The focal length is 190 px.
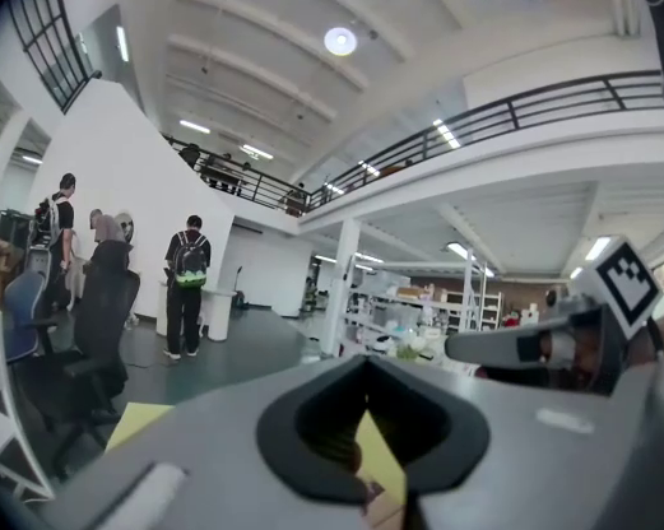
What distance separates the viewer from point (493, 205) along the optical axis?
2.123 meters

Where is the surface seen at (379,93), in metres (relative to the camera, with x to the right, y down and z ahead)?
(0.980, -4.089, 3.524)

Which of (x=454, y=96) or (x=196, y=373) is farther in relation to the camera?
(x=454, y=96)

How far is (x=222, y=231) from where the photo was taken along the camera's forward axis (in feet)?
9.914

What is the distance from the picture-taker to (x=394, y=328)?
219.3cm

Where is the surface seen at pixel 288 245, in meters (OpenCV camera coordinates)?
(-1.426, -0.644, 6.285)

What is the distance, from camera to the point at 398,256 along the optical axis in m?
5.950

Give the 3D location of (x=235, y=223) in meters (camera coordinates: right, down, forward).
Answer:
(-2.663, -1.108, 5.019)

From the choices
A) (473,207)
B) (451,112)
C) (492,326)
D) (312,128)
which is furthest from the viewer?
(312,128)

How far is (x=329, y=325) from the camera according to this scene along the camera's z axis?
3102 mm

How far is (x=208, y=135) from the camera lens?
5946mm

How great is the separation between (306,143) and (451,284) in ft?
24.048

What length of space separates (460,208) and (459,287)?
427.1cm

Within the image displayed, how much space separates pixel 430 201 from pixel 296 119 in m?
5.698

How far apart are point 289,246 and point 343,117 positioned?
429.0 cm

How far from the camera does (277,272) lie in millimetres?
6133

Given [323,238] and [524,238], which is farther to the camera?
[323,238]

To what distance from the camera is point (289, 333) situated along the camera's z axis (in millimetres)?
3909

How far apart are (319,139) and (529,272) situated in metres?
8.284

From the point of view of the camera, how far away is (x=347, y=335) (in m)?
2.980

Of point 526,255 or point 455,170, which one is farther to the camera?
point 526,255

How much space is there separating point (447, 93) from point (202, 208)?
5.914 m

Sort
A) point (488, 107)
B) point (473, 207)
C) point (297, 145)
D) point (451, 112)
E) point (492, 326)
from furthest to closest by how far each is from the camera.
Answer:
point (297, 145), point (492, 326), point (451, 112), point (473, 207), point (488, 107)
